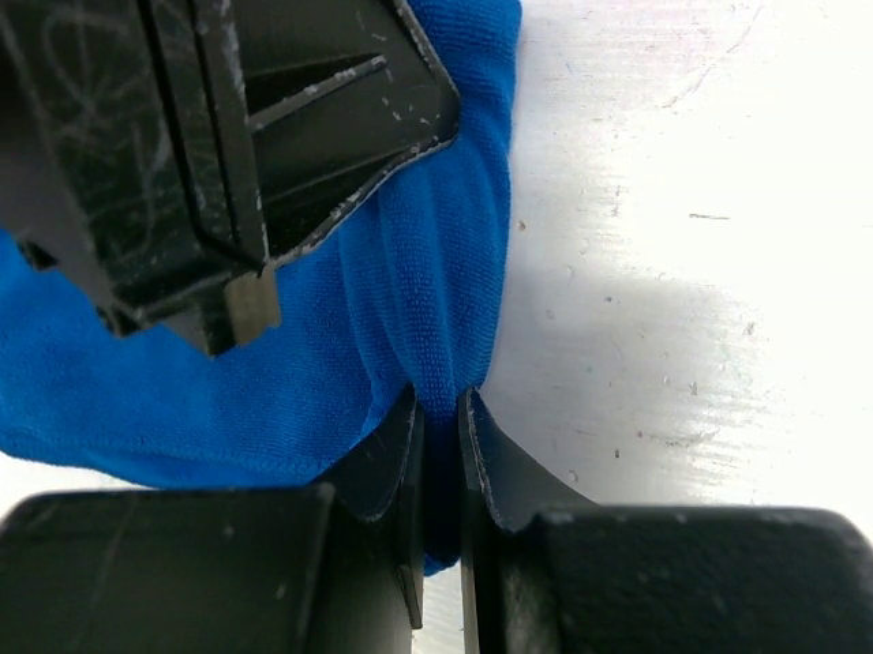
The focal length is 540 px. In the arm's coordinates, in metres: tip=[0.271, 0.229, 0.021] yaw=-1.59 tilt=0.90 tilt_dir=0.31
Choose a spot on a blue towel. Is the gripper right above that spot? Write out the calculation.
Blue towel: pixel (392, 305)
Spot straight below the gripper: (459, 393)
Gap right in the picture ≈ -0.010 m
Gap up in the picture ≈ 0.027 m
Picture right, in the arm's axes = (cos(yaw), sin(yaw)) = (cos(-1.59), sin(-1.59)) = (-0.019, -1.000)
Picture up, in the arm's axes = (-sin(yaw), cos(yaw)) = (1.000, -0.019)
Move = gap right × picture right + gap up × picture up = -0.010 × (-0.019, -1.000) + 0.027 × (1.000, -0.019) = (0.027, 0.009) m
Goal = tip + move = (0.271, 0.229) + (0.027, 0.009) = (0.298, 0.238) m
Distance to move = √(0.027² + 0.009²) = 0.028 m
Lined up (within 0.02 m)? 0.028 ≥ 0.02, so no
